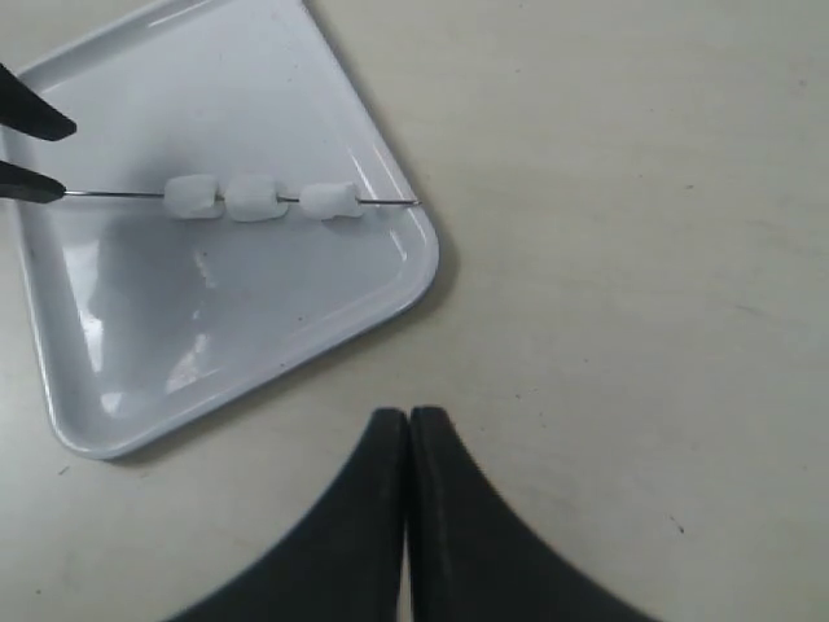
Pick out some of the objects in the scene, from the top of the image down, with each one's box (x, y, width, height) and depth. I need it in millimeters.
white marshmallow: [163, 175, 61, 44], 328 mm
white marshmallow: [224, 175, 65, 48], 320 mm
white marshmallow: [299, 183, 66, 37], 308 mm

